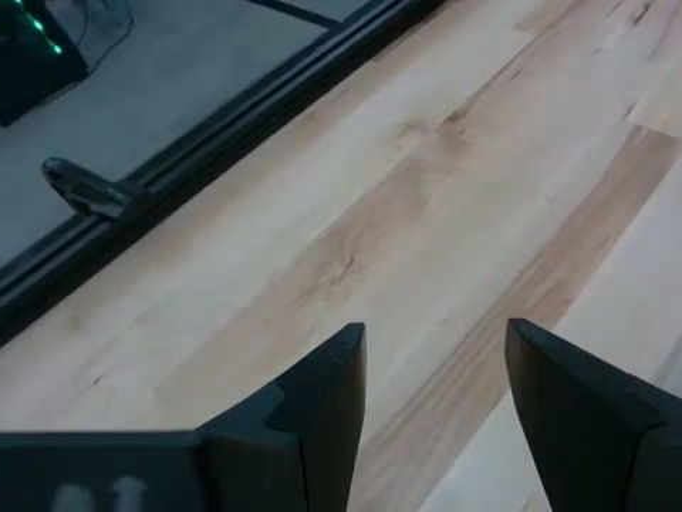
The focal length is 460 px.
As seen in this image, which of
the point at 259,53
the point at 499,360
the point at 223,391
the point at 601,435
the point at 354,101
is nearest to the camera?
the point at 601,435

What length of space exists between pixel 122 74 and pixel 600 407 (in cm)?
258.1

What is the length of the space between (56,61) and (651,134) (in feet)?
8.554

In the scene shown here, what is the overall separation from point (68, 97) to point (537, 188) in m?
2.506

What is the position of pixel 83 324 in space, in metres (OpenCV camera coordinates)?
(-0.141, 0.038, 0.268)

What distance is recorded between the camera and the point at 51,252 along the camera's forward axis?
28.3 centimetres

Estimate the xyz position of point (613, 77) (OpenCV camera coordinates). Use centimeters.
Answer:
(17.8, -11.7, 28.3)

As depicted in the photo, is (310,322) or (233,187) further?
(233,187)

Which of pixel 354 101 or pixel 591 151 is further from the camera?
pixel 354 101

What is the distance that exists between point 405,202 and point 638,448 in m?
0.217

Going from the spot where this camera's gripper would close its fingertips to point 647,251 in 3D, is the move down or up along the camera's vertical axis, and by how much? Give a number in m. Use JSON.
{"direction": "up", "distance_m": 0.023}

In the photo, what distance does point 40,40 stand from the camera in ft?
7.153

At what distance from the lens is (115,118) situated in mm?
2045

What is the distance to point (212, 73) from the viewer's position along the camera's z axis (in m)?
2.085

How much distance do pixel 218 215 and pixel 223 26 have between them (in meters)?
2.353

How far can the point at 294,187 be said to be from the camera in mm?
293

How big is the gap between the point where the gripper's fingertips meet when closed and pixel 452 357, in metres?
0.102

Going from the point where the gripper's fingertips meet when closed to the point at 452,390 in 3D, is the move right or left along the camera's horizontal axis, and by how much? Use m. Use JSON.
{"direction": "right", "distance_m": 0.026}

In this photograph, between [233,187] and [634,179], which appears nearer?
[634,179]

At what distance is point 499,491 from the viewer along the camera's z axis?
0.167m

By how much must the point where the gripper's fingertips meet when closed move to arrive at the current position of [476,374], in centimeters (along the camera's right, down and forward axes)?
(3.7, 3.2, 8.8)

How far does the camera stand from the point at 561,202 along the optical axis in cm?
23.7

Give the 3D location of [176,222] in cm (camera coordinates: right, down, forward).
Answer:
(-10.1, -2.1, 29.9)

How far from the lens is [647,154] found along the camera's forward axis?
9.48 inches

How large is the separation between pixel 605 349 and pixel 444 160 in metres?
0.142

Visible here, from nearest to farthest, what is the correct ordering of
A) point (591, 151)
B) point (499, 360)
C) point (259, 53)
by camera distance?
point (499, 360) < point (591, 151) < point (259, 53)

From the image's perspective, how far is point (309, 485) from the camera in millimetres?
62
